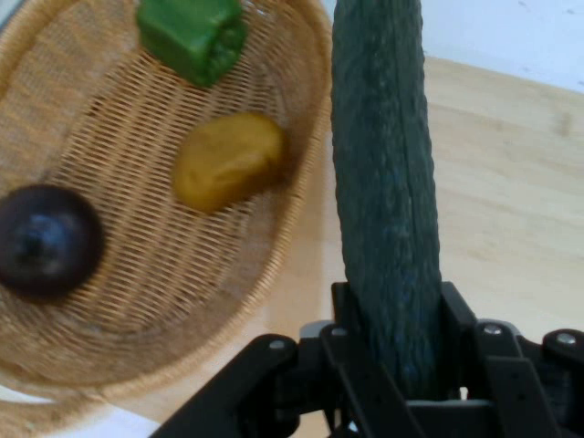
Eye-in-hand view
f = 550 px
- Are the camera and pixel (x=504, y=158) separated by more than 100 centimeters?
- no
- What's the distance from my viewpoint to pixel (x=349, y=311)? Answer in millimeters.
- Approximately 151 millimeters.
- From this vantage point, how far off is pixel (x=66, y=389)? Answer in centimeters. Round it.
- The camera is 34 centimeters from pixel (x=66, y=389).
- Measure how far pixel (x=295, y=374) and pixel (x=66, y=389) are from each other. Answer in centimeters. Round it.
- 26 centimeters or so.
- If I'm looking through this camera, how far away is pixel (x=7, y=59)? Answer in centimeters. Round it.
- It's 43 centimeters away.
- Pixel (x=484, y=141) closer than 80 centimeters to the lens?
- yes
